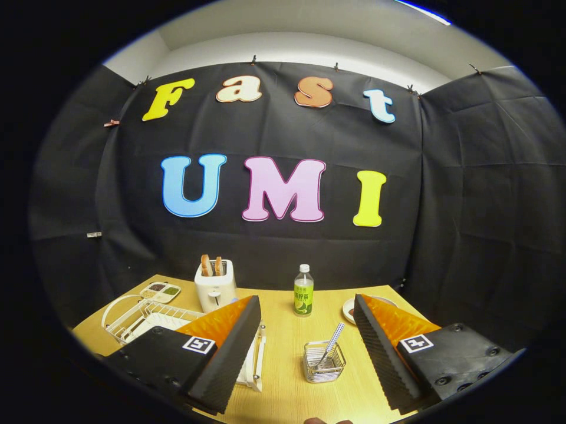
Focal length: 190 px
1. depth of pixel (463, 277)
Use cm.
52.5 cm
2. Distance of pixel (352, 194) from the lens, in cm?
80.9 cm
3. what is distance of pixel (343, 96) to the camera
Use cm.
78.7 cm
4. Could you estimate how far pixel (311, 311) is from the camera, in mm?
526 mm
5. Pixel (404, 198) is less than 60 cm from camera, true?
no
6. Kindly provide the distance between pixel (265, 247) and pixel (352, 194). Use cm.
45.9 cm
